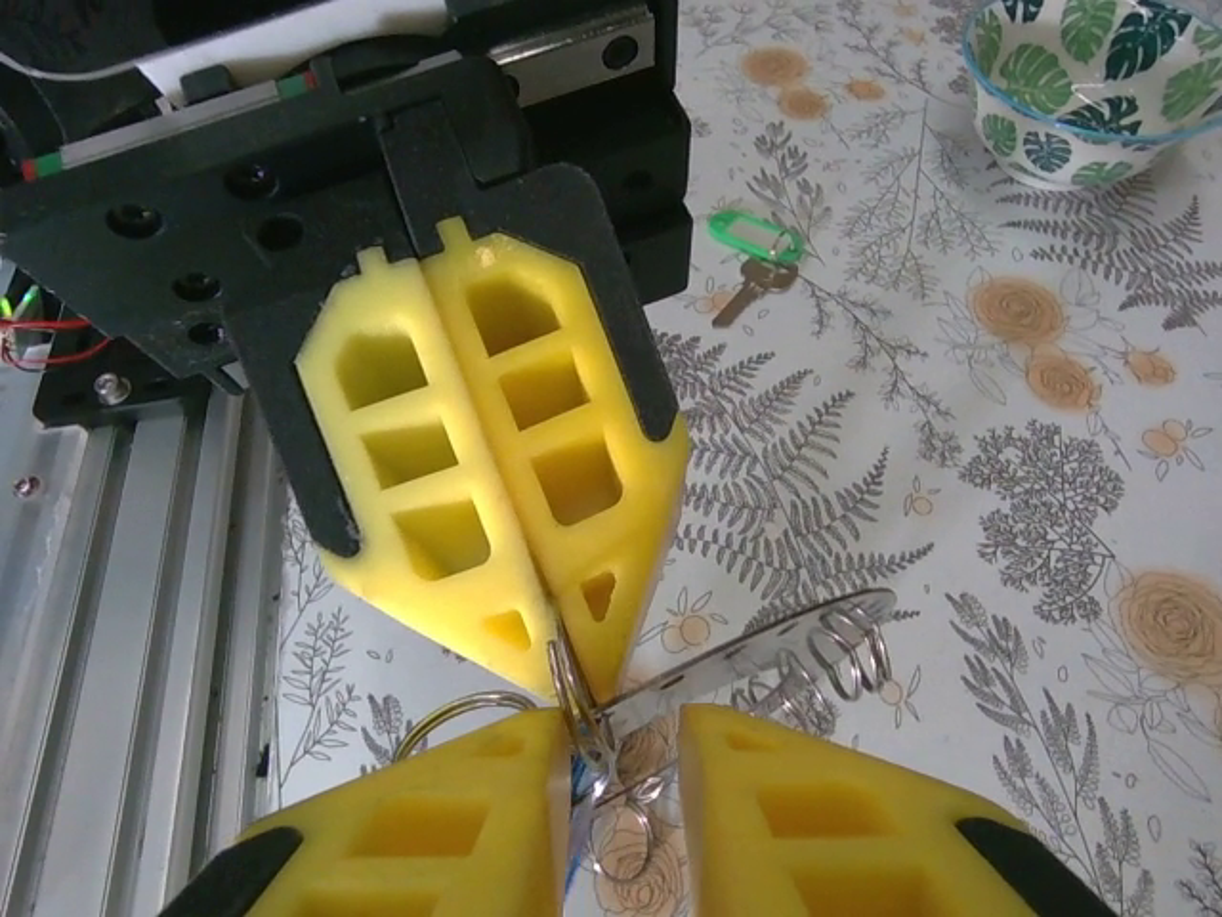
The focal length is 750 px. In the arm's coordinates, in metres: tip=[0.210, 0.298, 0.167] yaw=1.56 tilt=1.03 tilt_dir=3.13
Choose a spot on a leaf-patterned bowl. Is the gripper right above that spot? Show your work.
Leaf-patterned bowl: pixel (1089, 86)
Spot straight below the gripper: (630, 863)
Error right in the picture: about 0.251 m
Error up in the picture: about 0.350 m
Picture right, in the arm's axes = (cos(yaw), sin(yaw)) = (cos(1.56), sin(1.56)) = (0.011, 1.000)
Picture up, in the arm's axes = (-sin(yaw), cos(yaw)) = (-1.000, 0.011)
Move = error right * picture right + error up * picture up = 0.251 * (0.011, 1.000) + 0.350 * (-1.000, 0.011) = (-0.347, 0.255) m
Goal = tip + move = (0.210, 0.298) + (-0.347, 0.255) = (-0.137, 0.553) m
Distance to move = sqrt((-0.347)^2 + 0.255^2) = 0.431 m
Lined up (within 0.02 m)? 0.431 >= 0.02, so no
